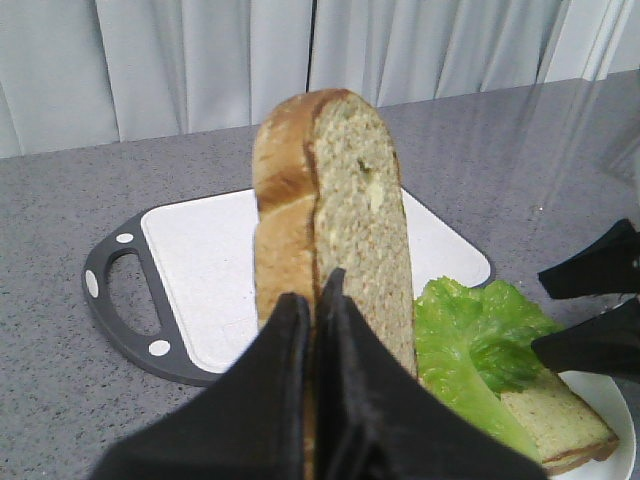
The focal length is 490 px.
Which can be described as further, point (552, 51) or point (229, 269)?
point (552, 51)

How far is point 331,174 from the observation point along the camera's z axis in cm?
13.9

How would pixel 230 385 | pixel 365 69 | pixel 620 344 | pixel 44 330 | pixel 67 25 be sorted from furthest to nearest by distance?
1. pixel 365 69
2. pixel 67 25
3. pixel 44 330
4. pixel 620 344
5. pixel 230 385

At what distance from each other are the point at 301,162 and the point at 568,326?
394 mm

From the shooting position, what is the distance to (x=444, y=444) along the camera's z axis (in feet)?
0.21

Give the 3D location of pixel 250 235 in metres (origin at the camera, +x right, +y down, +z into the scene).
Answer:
(-0.072, 0.018, 0.500)

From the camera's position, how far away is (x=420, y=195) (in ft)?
1.99

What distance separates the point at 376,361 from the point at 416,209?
19.08 inches

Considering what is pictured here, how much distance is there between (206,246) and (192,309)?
0.09m

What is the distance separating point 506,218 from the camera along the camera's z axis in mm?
576

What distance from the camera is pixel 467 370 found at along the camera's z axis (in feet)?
1.08

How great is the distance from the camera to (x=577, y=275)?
34.5 cm

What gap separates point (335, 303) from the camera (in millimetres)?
115

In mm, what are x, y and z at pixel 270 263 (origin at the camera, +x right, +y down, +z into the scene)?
(-13, 12, 128)

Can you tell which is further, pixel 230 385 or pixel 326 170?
pixel 326 170

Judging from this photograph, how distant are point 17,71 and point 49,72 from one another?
1.27 inches

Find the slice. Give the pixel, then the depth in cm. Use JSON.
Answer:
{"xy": [340, 200], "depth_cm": 14.2}

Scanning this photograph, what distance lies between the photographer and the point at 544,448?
0.31 meters
